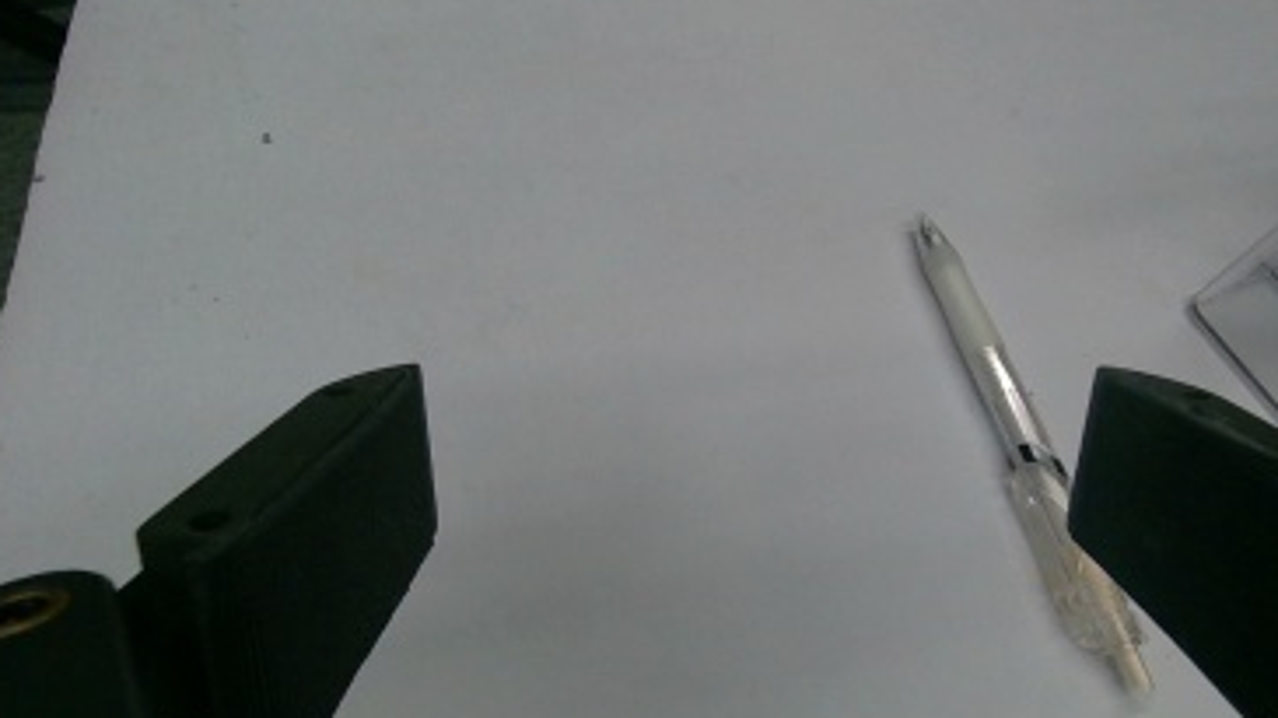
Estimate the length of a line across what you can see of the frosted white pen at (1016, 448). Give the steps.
True span: about 14.4 cm
Opposite edges: (915, 233), (1132, 693)
Span in the image = sqrt((1132 - 915)^2 + (693 - 233)^2) = 509 px
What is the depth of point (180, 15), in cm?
25.1
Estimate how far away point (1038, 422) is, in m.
0.21
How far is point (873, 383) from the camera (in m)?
0.22
